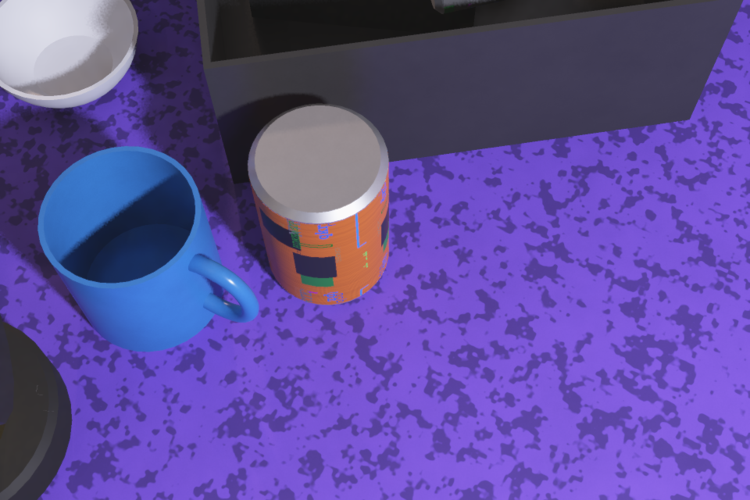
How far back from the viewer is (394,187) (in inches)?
26.03

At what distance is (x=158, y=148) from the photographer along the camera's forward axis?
2.221 feet

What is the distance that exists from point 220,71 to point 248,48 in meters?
0.15

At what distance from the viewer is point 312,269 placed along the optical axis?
578mm

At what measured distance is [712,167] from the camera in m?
0.67

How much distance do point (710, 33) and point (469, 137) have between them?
0.511ft

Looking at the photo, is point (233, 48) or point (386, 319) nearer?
point (386, 319)

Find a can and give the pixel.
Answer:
[323,201]

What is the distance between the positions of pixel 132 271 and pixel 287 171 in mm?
148

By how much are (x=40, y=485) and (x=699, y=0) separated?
0.45 m

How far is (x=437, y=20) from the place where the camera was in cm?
69.9

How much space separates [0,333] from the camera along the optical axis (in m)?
0.52

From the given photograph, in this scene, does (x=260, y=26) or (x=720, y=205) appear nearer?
(x=720, y=205)

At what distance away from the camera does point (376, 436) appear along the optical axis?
0.59m

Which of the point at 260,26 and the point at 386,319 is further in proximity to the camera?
the point at 260,26

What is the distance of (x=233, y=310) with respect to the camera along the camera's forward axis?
59.1 cm

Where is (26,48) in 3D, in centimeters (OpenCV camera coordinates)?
(-23.6, -13.7, 70.3)

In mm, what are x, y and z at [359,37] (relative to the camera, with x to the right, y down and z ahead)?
(-10, -146, 712)
